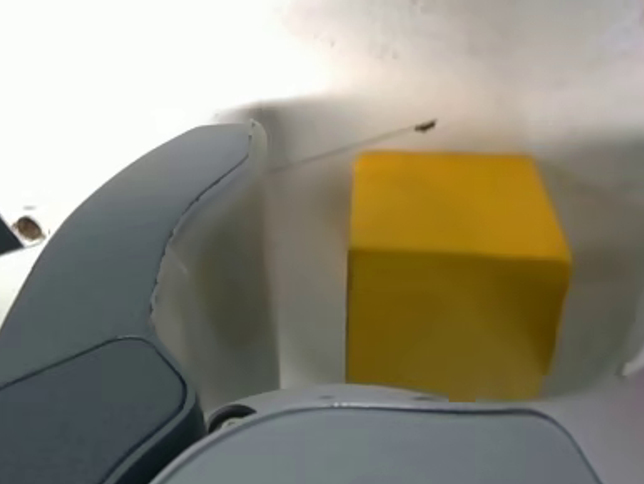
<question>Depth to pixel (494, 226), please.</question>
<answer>124 mm</answer>
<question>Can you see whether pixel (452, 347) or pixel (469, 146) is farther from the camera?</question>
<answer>Pixel (469, 146)</answer>
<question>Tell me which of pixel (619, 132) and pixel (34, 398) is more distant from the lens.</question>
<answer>Pixel (619, 132)</answer>
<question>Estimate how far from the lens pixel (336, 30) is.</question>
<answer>137 mm</answer>
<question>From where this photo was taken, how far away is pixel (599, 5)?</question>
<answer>130 mm</answer>
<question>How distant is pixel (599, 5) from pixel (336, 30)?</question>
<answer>52 mm</answer>
